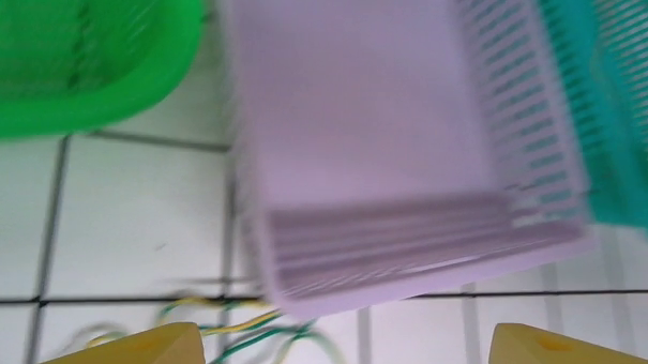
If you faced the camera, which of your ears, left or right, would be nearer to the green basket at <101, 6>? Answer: right
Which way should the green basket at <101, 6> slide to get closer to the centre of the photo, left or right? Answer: right
